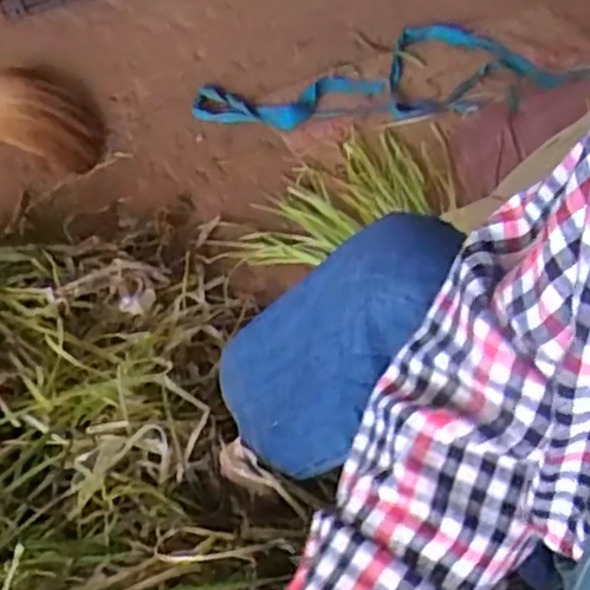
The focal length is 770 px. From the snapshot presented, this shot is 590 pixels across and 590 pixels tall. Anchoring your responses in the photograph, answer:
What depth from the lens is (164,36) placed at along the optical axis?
1.535 metres

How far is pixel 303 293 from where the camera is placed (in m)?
0.640

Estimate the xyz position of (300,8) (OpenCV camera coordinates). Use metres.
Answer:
(0.011, -0.540, 1.464)

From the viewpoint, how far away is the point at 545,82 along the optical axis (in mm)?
1241

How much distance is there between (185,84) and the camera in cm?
138.4

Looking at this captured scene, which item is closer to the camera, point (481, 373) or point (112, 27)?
point (481, 373)

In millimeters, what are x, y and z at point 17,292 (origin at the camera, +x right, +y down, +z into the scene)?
(-344, -3, 949)

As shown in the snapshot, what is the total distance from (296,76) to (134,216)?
1.428ft

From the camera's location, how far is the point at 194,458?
0.814m

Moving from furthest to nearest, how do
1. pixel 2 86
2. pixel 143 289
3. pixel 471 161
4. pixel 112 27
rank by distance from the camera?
pixel 112 27 → pixel 2 86 → pixel 471 161 → pixel 143 289

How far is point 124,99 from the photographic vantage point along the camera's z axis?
137.6 cm

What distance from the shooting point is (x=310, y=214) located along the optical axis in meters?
1.127

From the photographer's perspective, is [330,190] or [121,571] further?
[330,190]

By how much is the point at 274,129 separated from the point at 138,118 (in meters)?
0.230

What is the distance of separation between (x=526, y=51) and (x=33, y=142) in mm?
848

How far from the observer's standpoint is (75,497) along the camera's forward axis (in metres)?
0.780

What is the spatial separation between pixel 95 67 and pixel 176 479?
3.335ft

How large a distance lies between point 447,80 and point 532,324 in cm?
101.8

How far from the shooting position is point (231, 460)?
2.583 feet

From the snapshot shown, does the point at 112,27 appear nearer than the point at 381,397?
No

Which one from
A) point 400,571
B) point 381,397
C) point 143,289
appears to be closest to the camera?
point 400,571

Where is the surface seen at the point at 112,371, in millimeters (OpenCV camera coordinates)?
(-214, 90, 898)
